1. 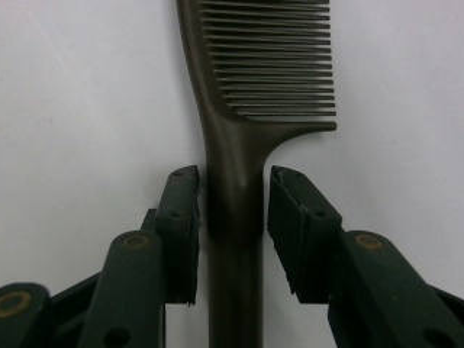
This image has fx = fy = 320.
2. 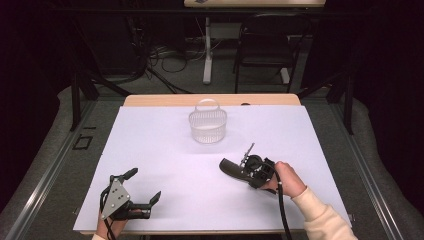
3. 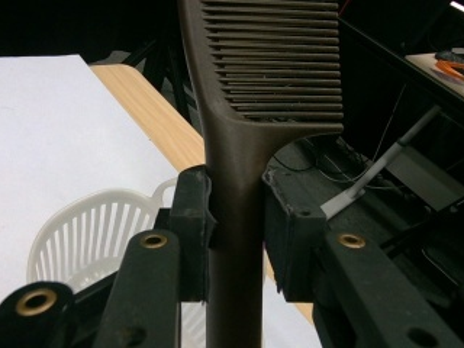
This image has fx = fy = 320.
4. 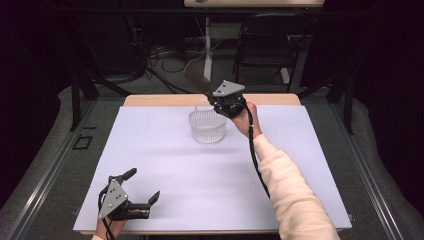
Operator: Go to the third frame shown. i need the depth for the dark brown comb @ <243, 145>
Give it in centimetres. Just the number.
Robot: 9.3
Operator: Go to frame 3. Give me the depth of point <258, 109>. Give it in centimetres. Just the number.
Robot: 9.6
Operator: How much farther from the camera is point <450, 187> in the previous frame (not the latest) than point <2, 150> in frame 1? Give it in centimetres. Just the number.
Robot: 117.7
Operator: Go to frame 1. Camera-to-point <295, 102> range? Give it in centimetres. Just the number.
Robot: 9.4
